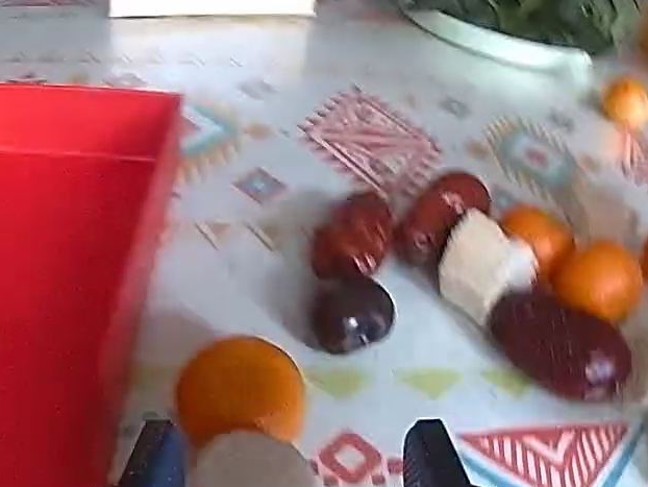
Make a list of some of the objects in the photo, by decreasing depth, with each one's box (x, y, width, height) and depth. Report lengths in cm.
- white plate: [403, 8, 190, 81], 41.9 cm
- red date: [396, 172, 96, 96], 23.4 cm
- orange fruit: [499, 205, 75, 71], 23.1 cm
- red date: [310, 191, 85, 90], 21.9 cm
- orange fruit: [551, 240, 93, 83], 21.1 cm
- dark round fruit: [310, 277, 85, 78], 20.0 cm
- orange fruit: [175, 335, 130, 114], 16.5 cm

